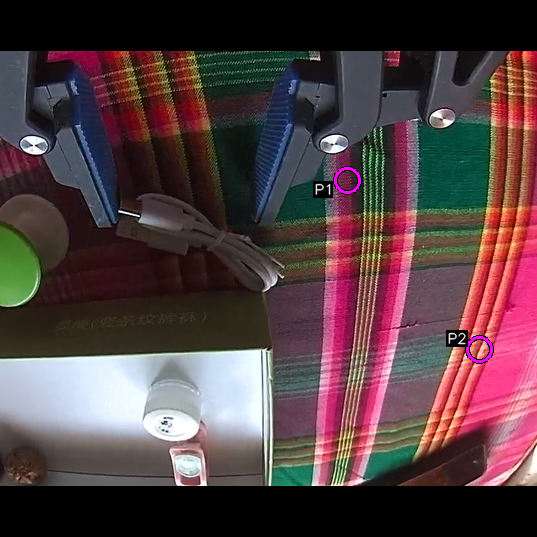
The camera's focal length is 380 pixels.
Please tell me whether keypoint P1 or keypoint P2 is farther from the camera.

keypoint P2

